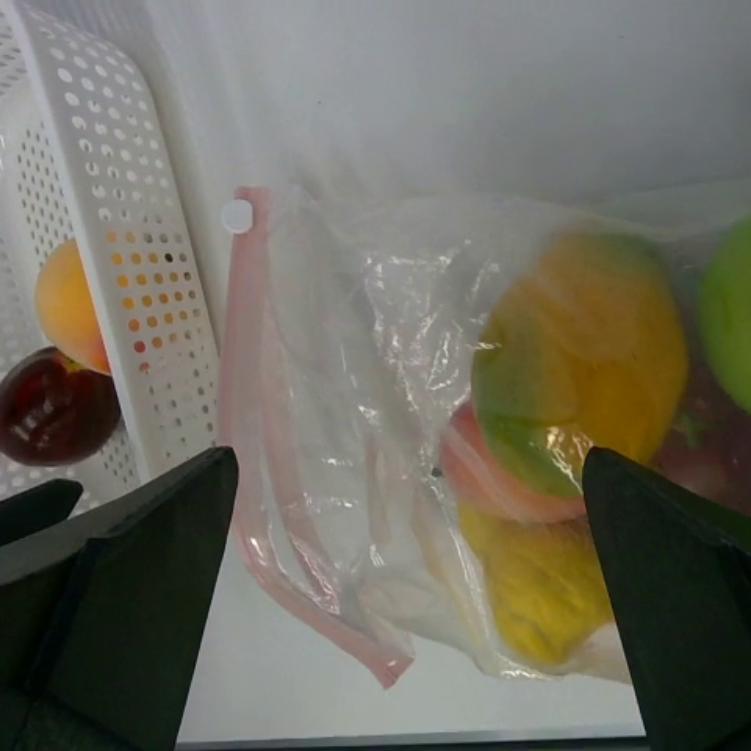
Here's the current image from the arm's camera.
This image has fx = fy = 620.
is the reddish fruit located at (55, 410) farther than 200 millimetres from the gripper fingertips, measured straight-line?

Yep

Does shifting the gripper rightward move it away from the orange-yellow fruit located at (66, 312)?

Yep

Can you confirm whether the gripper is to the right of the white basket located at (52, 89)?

Yep

